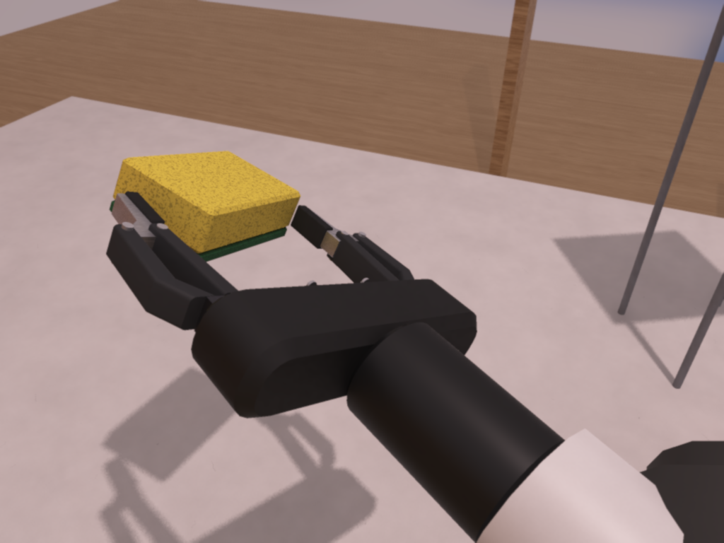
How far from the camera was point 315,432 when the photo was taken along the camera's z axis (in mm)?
503

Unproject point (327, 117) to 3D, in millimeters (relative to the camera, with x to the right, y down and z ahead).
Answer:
(-184, -810, 3179)

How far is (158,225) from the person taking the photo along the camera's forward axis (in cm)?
24.9

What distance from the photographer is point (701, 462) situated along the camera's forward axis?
1.077 feet

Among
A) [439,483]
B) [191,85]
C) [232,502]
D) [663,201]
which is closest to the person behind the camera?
[439,483]

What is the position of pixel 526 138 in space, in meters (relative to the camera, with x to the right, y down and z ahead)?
(0.818, -0.664, 3.006)

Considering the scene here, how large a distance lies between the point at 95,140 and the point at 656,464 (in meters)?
0.91

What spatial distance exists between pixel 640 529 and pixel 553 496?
0.078ft

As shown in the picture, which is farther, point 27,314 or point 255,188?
point 27,314

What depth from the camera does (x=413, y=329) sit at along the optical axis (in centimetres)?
23.0

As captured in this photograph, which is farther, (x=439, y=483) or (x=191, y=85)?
(x=191, y=85)

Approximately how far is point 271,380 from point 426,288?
11.3cm

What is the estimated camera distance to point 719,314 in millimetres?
636

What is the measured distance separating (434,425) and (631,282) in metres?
0.48

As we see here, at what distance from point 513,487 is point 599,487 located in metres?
0.03

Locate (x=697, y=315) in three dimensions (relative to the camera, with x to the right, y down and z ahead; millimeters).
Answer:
(352, 46, 634)

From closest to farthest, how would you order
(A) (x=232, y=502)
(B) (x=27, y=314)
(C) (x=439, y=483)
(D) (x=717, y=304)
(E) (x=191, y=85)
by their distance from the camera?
(C) (x=439, y=483) < (A) (x=232, y=502) < (D) (x=717, y=304) < (B) (x=27, y=314) < (E) (x=191, y=85)

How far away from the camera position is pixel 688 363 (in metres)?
0.53

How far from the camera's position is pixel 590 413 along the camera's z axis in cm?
52.4

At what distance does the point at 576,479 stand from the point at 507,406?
1.38 inches

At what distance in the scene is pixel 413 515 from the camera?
443 millimetres

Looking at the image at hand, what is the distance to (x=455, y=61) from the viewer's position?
400.4cm
